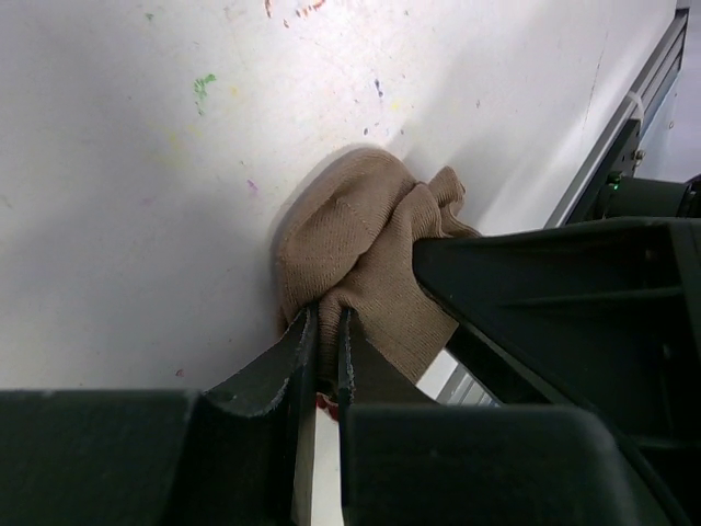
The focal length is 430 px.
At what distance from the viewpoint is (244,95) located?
11.7 centimetres

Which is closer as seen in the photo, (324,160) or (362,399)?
(362,399)

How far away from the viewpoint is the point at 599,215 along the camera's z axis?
368 millimetres

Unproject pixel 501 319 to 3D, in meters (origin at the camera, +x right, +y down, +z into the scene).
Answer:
(0.048, 0.017, 0.135)

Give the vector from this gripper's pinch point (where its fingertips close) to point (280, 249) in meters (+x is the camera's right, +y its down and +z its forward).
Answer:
(-0.016, -0.023, -0.012)

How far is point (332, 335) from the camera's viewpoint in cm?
11.4

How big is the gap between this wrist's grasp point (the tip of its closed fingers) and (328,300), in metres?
0.010

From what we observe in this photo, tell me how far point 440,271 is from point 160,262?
0.089 m

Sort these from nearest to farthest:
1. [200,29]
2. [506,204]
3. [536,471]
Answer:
[536,471] → [200,29] → [506,204]

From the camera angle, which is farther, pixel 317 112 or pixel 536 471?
pixel 317 112

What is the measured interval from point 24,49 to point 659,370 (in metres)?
0.167

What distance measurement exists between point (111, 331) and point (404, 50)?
0.136 meters

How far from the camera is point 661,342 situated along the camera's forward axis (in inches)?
4.71

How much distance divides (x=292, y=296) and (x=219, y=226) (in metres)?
0.035

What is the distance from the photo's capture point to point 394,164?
0.530ft

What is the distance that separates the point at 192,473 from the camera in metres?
0.032

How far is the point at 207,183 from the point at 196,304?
0.034 metres

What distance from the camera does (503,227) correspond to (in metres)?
0.267

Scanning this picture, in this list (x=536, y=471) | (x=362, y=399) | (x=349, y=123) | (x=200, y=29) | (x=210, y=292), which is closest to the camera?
(x=536, y=471)

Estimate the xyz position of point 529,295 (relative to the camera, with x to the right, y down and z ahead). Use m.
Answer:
(0.057, 0.009, 0.136)

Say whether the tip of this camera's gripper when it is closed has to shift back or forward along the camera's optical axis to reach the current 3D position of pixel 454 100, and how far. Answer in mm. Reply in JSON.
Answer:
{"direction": "forward", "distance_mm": 41}

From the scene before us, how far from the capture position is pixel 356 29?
0.456 feet

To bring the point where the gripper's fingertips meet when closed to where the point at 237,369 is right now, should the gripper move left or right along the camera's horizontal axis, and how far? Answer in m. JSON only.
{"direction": "left", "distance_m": 0.031}

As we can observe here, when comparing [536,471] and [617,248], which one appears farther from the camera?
[617,248]

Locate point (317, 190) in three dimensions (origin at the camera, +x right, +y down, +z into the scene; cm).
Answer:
(-1.1, -2.5, 14.2)

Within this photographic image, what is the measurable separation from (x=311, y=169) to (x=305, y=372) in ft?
0.240

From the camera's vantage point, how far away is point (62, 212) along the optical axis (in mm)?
92
